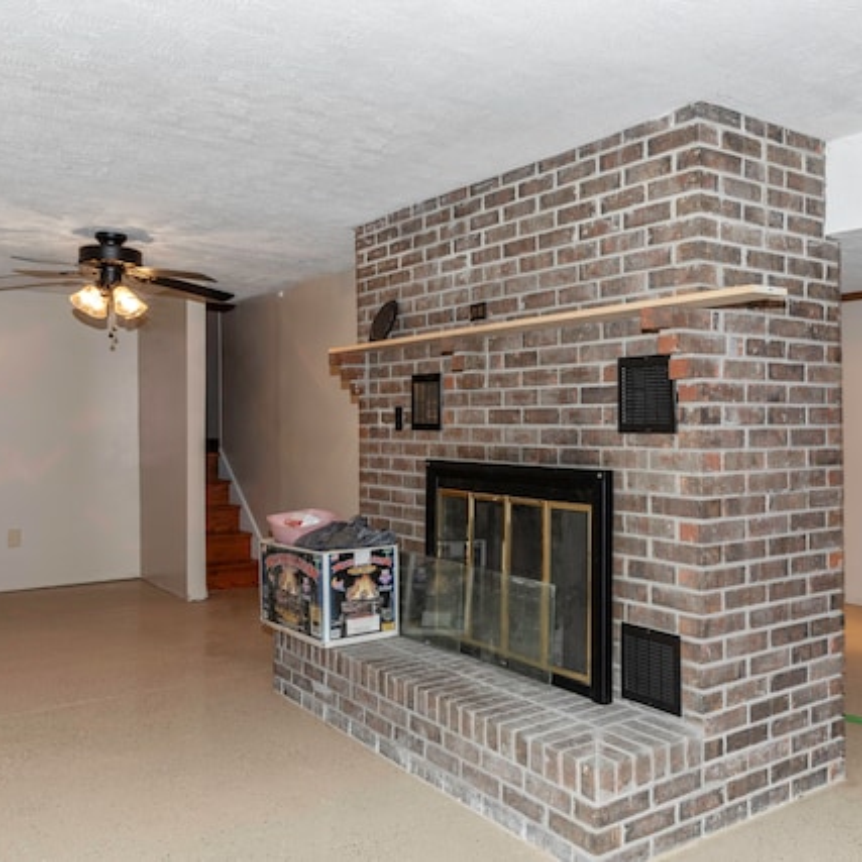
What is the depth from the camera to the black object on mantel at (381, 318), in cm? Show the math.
Opposite edges: (390, 299), (378, 341)
Physical span across the line of sight ≈ 18.6 cm
Span in the image = √((390 − 378)² + (341 − 299)²) = 44 px
Focal length ≈ 910 px
Distance from the camera = focal length × physical span / span in the image = 910 × 18.6 / 44 = 384.7 cm
